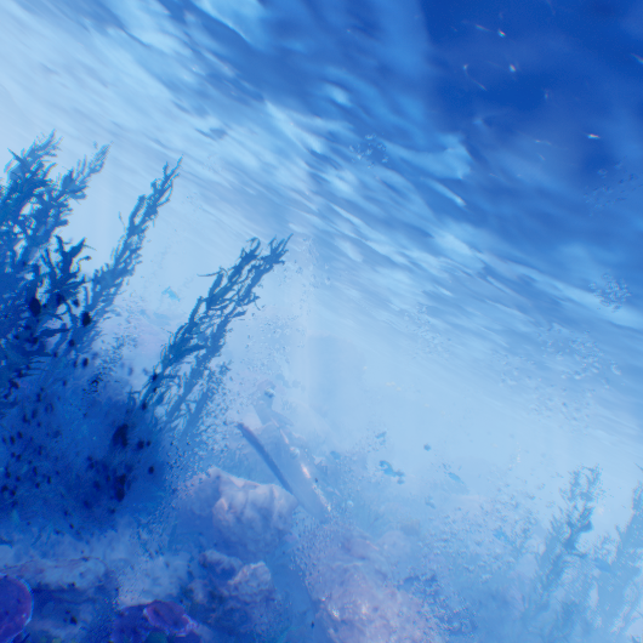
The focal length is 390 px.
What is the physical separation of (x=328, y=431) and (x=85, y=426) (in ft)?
76.4

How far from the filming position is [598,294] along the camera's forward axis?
1376cm

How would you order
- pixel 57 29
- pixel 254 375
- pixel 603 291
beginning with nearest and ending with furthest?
1. pixel 603 291
2. pixel 57 29
3. pixel 254 375

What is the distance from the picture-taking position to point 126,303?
127ft

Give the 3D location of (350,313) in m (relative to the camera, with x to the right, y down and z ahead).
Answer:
(3.18, -0.88, 44.06)

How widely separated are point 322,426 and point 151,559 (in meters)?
23.4

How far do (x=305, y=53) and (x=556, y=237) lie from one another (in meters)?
8.96

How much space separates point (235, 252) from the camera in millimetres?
45883

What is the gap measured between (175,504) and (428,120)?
1303 cm

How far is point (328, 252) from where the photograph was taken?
26.2 meters

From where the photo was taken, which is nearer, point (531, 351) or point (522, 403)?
point (531, 351)

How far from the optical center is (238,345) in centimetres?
3514

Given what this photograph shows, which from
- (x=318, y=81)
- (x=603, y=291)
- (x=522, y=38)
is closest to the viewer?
(x=522, y=38)

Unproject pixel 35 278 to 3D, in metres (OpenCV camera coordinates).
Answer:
(-5.13, -0.77, 6.87)

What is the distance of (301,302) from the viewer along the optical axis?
57085mm

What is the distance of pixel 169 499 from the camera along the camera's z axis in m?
11.2

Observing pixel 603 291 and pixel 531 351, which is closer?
pixel 603 291

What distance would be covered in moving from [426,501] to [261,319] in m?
24.1

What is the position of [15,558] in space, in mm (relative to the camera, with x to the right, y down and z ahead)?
(-5887, 4554, 7281)

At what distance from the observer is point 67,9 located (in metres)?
14.3

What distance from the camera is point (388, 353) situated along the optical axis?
59594 millimetres

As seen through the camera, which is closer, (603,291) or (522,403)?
(603,291)

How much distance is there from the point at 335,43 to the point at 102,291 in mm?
8675
